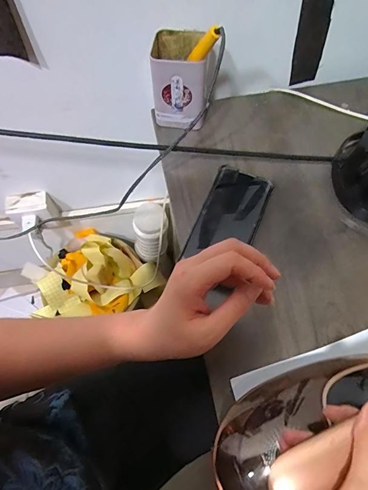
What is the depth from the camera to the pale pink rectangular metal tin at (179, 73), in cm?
48.3
